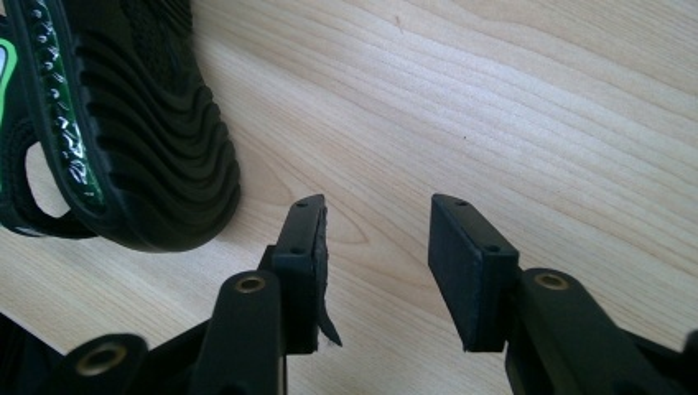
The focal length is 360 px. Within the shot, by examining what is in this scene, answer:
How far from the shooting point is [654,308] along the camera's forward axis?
0.504 feet

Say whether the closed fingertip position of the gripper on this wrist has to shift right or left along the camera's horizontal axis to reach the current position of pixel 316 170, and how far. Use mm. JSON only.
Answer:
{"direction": "left", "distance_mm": 24}

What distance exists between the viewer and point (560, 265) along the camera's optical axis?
158 millimetres

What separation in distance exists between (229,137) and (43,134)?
3.00 inches

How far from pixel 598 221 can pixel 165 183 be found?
17.9 centimetres

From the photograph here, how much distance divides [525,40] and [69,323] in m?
0.258

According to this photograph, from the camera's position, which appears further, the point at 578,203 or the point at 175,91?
the point at 578,203

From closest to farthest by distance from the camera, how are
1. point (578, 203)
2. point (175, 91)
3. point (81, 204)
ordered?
point (81, 204) → point (175, 91) → point (578, 203)

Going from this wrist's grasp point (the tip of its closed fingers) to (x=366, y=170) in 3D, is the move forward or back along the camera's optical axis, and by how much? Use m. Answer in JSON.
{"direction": "forward", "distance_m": 0.057}

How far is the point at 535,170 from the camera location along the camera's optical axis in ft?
0.536

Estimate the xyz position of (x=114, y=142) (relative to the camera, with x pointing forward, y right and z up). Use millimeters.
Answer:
(106, -70, 16)

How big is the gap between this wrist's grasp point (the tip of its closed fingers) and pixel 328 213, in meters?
0.059

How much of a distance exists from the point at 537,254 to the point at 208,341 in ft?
0.489

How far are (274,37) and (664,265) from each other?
20.9 centimetres

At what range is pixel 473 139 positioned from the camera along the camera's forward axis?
16.7 cm

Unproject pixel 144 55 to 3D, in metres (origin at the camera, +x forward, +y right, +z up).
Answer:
(0.130, -0.075, 0.052)

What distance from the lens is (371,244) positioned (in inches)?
6.50

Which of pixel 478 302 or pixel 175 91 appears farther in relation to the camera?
pixel 175 91

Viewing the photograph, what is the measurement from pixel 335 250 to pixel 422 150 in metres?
0.062

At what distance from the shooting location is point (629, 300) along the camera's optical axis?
0.155 meters

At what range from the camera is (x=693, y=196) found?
15.7 centimetres

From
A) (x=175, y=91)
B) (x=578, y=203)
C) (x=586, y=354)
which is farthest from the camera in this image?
(x=578, y=203)

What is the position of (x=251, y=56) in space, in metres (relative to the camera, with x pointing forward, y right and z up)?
(0.180, -0.049, 0.071)

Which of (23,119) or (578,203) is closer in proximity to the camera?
(23,119)

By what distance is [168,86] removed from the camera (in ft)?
0.450

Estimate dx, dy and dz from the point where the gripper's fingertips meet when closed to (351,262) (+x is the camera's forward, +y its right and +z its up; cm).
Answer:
(5.3, -0.7, -2.4)

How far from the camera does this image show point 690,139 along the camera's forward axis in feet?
0.525
